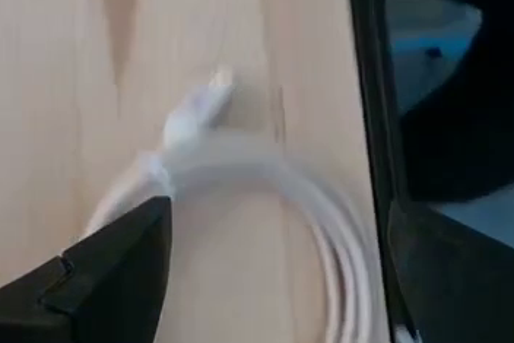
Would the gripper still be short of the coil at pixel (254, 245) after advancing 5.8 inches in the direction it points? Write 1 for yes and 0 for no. 0
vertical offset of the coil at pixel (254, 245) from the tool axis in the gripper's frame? down by 2.7 inches
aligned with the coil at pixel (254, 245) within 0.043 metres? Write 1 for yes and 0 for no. 0
